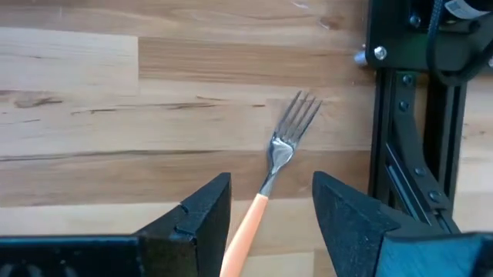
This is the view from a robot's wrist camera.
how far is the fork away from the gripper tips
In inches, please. Approx. 4.9 inches
